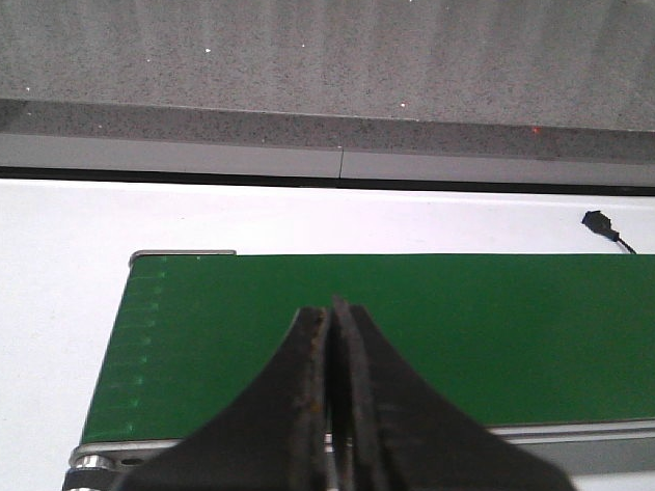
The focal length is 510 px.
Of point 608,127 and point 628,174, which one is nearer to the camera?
point 608,127

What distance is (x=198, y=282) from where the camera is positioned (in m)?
0.380

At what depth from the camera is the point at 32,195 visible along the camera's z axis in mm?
542

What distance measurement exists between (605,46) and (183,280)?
0.726m

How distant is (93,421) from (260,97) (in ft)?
1.205

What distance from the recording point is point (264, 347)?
13.52 inches

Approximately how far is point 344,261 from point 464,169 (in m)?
0.263

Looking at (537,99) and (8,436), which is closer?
(8,436)

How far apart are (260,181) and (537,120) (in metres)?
0.318

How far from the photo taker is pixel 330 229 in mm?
542

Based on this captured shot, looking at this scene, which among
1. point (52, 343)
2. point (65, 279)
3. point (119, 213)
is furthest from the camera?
point (119, 213)

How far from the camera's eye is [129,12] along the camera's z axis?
0.697 m

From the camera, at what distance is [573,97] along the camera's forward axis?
612 millimetres

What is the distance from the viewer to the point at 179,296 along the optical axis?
0.369 m

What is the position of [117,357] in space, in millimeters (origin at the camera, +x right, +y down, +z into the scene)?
(-133, 71, 329)

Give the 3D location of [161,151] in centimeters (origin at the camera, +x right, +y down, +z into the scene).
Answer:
(-18.2, -10.4, 55.7)

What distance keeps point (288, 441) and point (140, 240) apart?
47.8cm

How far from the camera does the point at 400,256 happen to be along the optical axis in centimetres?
41.7

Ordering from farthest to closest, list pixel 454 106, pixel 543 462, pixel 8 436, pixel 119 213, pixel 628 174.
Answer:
1. pixel 628 174
2. pixel 454 106
3. pixel 119 213
4. pixel 8 436
5. pixel 543 462

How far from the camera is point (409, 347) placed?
0.352 metres

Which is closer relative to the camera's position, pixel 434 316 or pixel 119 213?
pixel 434 316

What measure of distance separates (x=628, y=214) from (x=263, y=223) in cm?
42.9

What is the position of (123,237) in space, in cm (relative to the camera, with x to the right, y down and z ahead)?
(-20.2, -0.8, 50.7)
